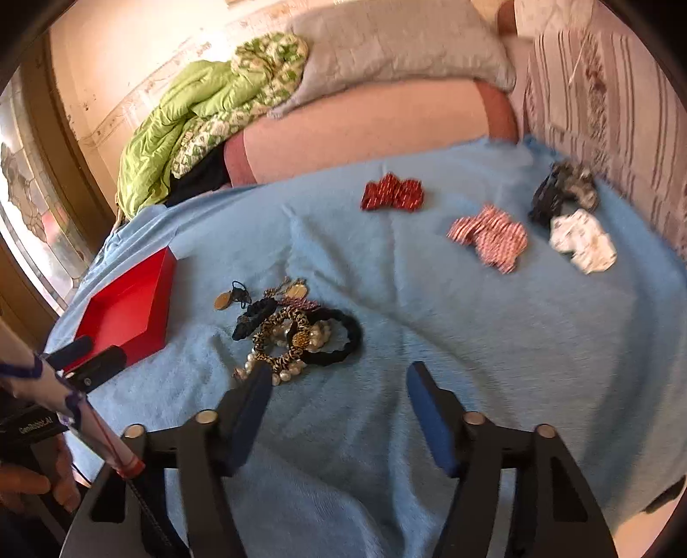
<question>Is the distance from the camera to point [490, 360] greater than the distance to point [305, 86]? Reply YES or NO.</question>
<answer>NO</answer>
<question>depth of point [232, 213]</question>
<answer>Its depth is about 20.4 inches.</answer>
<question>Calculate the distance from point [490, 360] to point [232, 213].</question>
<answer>21.3 inches or so.</answer>
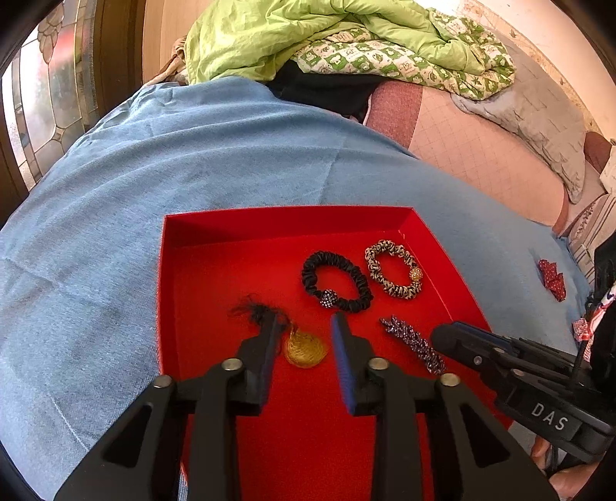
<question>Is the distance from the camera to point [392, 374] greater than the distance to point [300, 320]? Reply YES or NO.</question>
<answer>NO</answer>
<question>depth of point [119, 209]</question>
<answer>Its depth is about 7.0 inches.</answer>
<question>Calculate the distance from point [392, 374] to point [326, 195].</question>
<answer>8.8 inches or so.</answer>
